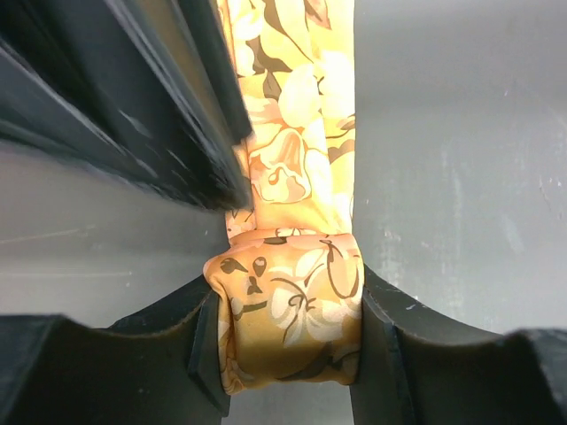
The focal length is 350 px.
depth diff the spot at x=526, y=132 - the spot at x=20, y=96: 8.4 centimeters
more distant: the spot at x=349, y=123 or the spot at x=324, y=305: the spot at x=349, y=123
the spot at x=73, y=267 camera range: 14.9 centimeters
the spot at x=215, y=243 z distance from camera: 14.9 centimeters
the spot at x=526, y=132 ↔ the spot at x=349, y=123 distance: 7.9 centimeters
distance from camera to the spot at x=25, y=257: 15.0 centimeters
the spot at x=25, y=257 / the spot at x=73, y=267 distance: 2.2 centimeters
